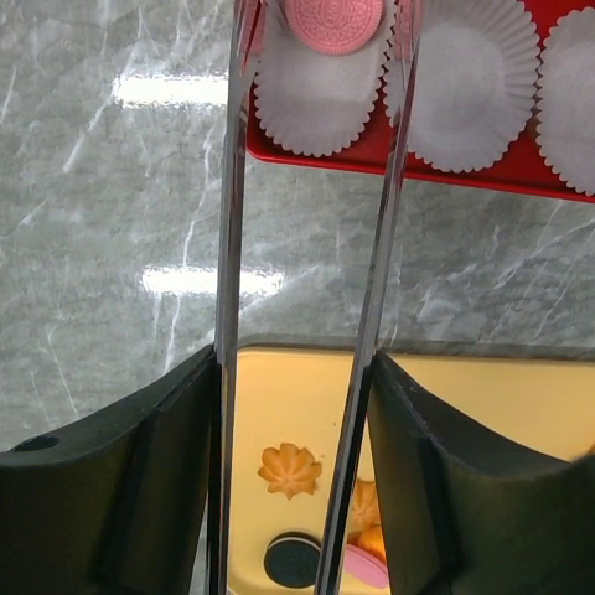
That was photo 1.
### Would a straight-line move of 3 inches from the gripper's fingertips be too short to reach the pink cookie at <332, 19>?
Yes

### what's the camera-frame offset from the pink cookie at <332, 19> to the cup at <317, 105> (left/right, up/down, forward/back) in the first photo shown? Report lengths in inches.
left by 0.3, then down by 1.2, then forward by 1.1

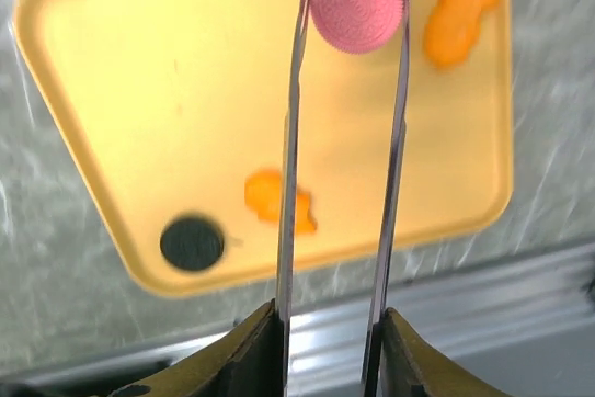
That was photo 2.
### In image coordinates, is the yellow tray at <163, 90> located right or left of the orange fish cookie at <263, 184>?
left

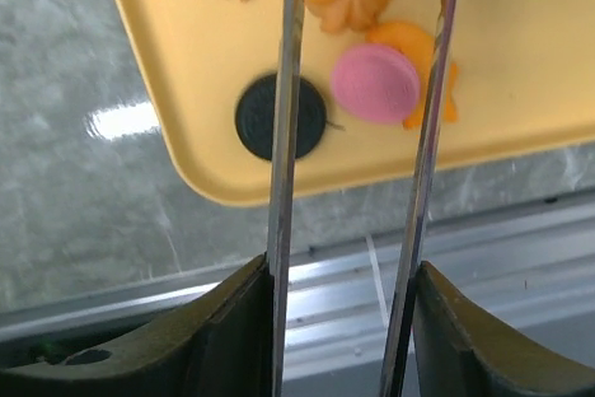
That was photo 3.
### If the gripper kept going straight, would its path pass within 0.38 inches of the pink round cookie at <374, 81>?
No

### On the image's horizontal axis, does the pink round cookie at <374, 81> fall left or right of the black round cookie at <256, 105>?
right

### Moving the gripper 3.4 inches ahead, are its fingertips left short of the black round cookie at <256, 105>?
Yes

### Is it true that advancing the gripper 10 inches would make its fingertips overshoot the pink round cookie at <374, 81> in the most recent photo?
Yes

